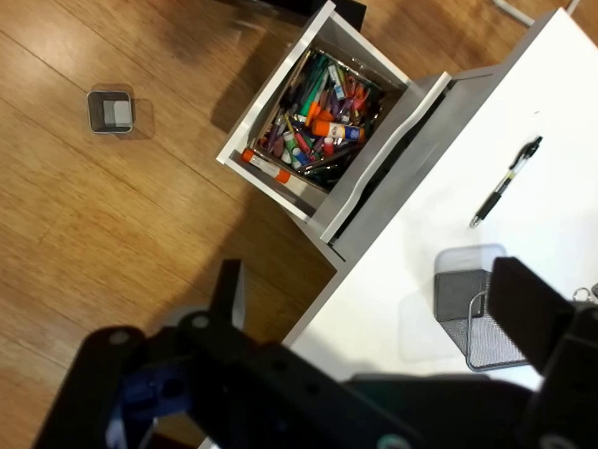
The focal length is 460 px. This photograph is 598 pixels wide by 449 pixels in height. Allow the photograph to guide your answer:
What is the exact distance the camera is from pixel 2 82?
108.5 centimetres

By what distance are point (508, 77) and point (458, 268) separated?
247 mm

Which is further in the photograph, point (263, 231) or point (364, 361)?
point (263, 231)

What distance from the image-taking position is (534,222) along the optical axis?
0.62m

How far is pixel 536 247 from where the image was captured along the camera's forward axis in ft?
2.08

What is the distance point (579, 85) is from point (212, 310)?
63.2cm

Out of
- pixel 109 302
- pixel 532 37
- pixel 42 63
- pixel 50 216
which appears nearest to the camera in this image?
pixel 532 37

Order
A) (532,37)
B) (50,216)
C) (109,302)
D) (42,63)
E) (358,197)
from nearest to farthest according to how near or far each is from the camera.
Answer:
(532,37) < (358,197) < (42,63) < (50,216) < (109,302)

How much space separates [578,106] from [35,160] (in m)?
1.16

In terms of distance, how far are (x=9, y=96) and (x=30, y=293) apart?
519 millimetres

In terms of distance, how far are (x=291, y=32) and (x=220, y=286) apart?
1.17 metres

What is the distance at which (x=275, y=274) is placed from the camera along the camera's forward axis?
52.58 inches

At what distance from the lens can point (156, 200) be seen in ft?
4.02

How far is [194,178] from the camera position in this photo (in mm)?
1229

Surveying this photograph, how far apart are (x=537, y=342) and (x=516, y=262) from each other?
3.0 centimetres

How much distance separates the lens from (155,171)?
1.21 m

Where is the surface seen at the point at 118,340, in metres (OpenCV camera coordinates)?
(-0.043, 0.027, 0.105)

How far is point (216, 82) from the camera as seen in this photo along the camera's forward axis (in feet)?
3.88

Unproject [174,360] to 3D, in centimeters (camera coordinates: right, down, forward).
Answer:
(-3.0, 3.3, 11.0)

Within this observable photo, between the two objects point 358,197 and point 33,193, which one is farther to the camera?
point 33,193

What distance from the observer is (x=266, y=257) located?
4.328ft

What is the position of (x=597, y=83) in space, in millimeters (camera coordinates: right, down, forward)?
(376, -178, 597)

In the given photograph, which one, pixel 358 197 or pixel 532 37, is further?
pixel 358 197
